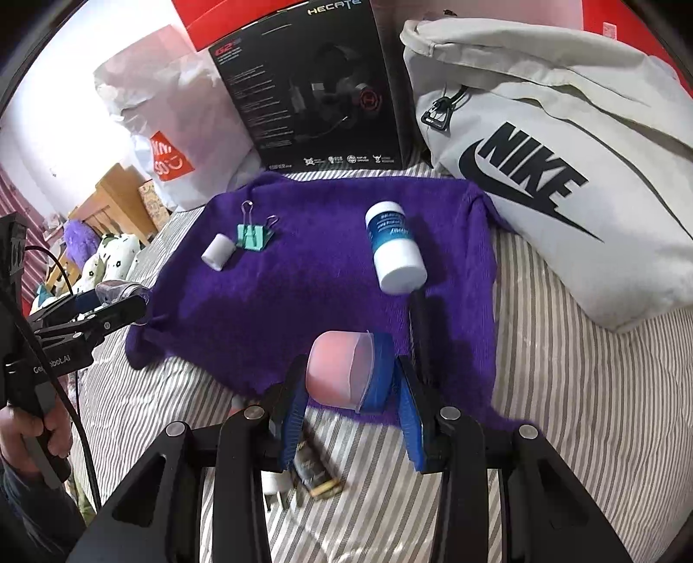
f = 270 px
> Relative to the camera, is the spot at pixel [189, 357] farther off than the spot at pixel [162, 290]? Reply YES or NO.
NO
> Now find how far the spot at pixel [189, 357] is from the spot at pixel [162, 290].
Looks like 12.1 cm.
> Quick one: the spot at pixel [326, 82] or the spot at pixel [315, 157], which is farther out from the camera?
It would be the spot at pixel [315, 157].
